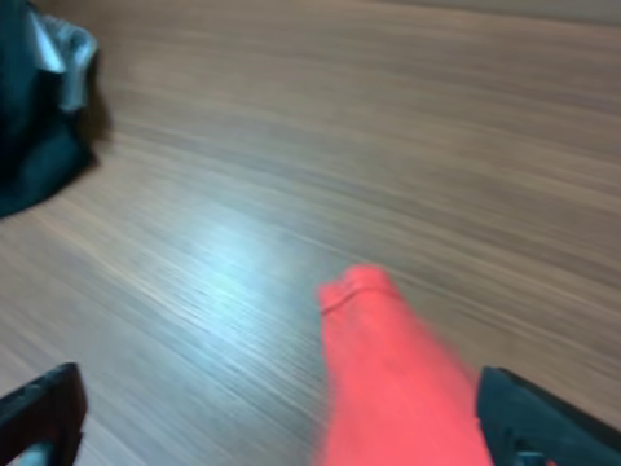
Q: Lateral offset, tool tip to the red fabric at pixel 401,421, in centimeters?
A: right: 6.2cm
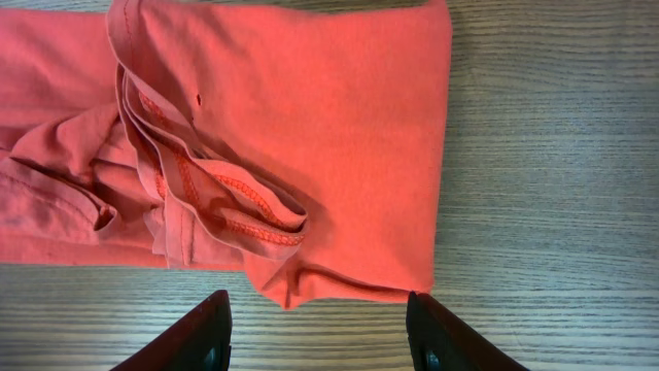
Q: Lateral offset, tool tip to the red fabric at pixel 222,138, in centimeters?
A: left: 5.4cm
